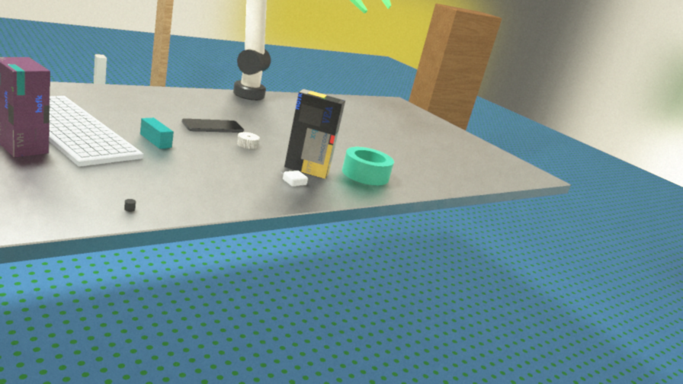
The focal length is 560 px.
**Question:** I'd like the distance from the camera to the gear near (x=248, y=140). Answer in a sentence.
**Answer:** The distance from the camera to the gear near (x=248, y=140) is 4.3 feet.

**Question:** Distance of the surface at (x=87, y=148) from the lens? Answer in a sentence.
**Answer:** The camera's distance to the surface at (x=87, y=148) comes out to 3.6 feet.

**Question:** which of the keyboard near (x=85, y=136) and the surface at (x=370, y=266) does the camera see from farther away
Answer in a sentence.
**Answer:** Of the two, the keyboard near (x=85, y=136) and the surface at (x=370, y=266), the farther is the surface at (x=370, y=266).

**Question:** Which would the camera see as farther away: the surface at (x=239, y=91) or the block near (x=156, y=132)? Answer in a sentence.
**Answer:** Comparing the surface at (x=239, y=91) with the block near (x=156, y=132), the object at greater depth is the surface at (x=239, y=91).

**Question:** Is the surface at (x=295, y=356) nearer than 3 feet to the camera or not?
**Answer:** No

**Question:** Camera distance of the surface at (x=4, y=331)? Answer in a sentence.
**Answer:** The depth of the surface at (x=4, y=331) is 5.2 feet.

